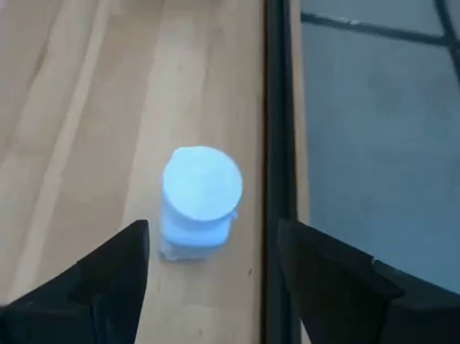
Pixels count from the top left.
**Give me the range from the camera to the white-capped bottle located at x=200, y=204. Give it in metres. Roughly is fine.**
0.16

